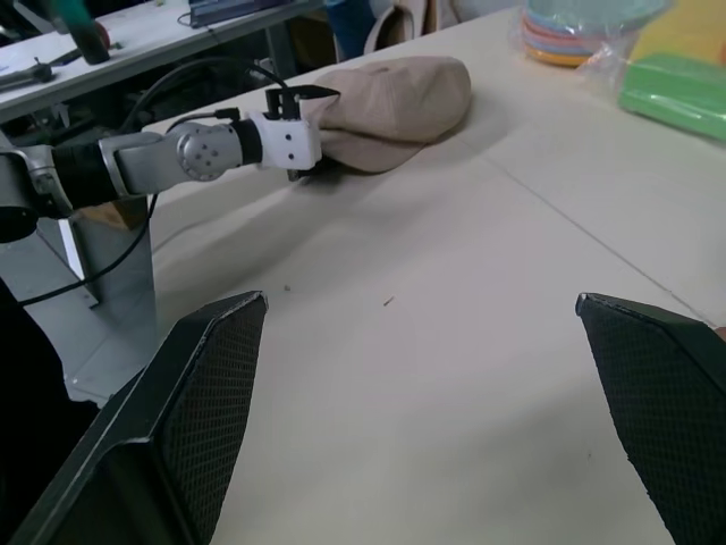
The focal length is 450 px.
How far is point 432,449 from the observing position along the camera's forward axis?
0.277 meters

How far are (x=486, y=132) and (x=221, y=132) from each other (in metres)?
0.313

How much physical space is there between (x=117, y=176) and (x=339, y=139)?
23.1 centimetres

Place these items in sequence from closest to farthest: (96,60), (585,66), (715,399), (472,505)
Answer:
(715,399)
(472,505)
(585,66)
(96,60)

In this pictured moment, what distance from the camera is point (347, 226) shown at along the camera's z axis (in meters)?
0.459

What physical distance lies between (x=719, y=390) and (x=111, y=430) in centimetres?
8.2

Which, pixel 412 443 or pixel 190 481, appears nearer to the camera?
pixel 190 481

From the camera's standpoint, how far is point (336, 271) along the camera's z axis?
0.413 meters

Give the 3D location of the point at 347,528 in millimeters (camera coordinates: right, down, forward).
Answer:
(-5, 146, 253)

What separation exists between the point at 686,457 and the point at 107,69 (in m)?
1.263

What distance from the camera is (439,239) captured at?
0.421 metres

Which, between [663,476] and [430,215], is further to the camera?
[430,215]

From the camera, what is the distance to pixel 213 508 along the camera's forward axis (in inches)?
2.75

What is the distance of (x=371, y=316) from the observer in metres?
0.365

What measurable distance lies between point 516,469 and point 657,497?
0.201 metres

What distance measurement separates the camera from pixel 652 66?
0.481 meters

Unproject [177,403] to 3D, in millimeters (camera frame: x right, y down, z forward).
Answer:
(-24, 18, 60)

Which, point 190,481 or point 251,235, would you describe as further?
point 251,235

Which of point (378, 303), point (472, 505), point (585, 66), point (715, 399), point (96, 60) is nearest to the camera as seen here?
point (715, 399)

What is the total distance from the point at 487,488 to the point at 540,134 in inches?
16.38

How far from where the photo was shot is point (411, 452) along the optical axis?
278 mm

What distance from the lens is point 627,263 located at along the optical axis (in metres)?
0.357

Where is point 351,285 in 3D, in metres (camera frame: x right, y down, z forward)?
(-0.005, 0.012, 0.396)
